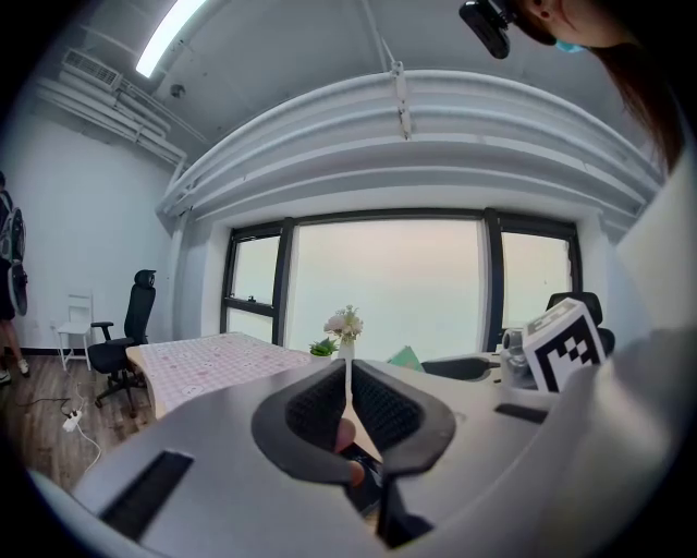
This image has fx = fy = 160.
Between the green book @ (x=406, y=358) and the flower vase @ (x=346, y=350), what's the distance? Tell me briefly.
Measured point to point, the green book @ (x=406, y=358) and the flower vase @ (x=346, y=350) are 53.5 cm apart.
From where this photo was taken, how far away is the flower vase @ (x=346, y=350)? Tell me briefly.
The distance between the lens and the flower vase @ (x=346, y=350) is 67.2 cm.
